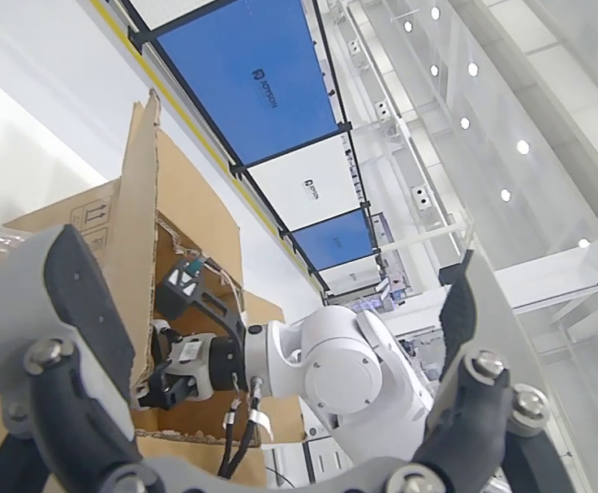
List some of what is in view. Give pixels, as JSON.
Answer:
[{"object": "box", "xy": [128, 241]}]

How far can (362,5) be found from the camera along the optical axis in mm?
6844

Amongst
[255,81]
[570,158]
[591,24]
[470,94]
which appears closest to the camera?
[255,81]

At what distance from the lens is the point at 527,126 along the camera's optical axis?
17.391 feet

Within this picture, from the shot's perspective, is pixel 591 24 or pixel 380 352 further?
pixel 591 24

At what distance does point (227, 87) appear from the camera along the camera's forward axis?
2697mm

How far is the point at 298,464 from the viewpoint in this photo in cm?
299.5

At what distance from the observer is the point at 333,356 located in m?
0.361

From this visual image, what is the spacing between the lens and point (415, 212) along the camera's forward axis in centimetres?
648.8

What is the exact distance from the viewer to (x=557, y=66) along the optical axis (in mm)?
4626

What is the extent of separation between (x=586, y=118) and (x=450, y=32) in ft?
8.550

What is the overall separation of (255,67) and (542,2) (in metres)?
4.212

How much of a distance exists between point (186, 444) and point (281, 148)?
10.491 ft

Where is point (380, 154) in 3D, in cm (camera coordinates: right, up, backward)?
(136.8, 155.5, -659.0)

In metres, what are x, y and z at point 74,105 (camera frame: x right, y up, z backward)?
(-0.958, 0.605, -1.557)

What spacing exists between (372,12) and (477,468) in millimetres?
8149

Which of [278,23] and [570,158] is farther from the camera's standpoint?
[570,158]

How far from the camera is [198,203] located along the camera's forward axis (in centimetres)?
53.8
